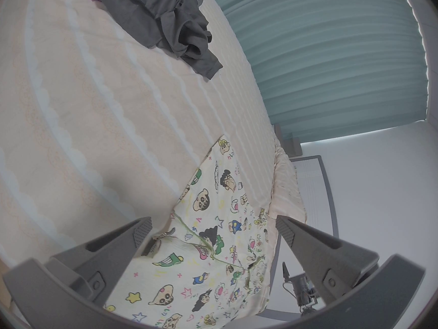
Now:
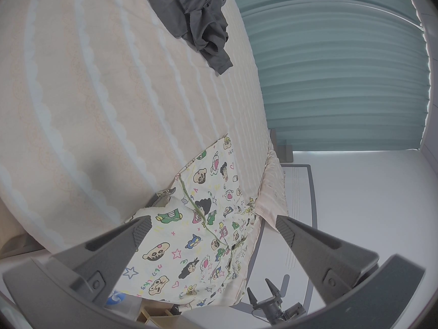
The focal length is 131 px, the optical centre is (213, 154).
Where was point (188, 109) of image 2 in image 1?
[176, 129]
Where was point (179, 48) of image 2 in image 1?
[155, 59]
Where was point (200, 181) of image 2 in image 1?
[201, 206]
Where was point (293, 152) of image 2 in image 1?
[301, 145]
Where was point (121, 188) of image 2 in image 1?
hidden
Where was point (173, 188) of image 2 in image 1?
[172, 229]
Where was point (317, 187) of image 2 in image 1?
[331, 178]
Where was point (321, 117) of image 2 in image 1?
[323, 104]
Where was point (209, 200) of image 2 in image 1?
[215, 227]
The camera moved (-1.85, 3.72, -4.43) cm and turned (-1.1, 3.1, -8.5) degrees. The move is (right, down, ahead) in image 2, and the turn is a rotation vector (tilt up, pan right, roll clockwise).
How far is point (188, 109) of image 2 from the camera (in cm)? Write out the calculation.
In image 1: (176, 129)
Lens distortion: small
Corrected for the turn = (176, 129) rotated by (1.1, -3.1, 8.5) degrees = (172, 120)
Disparity in x = 172 - 188 = -16 px
Pixels from centre = 172 - 213 = -41 px
Depth = (focal length × move right - pixels from centre × move ahead) / disparity = (131 × (-1.85) - (-41) × (-4.43)) / (-16) = (-242.35 - 181.63) / (-16) = -423.98 / (-16) = 26.5 cm
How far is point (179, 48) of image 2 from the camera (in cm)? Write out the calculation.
In image 1: (155, 59)
Lens distortion: too large to triangulate
Depth ≈ 24.1 cm
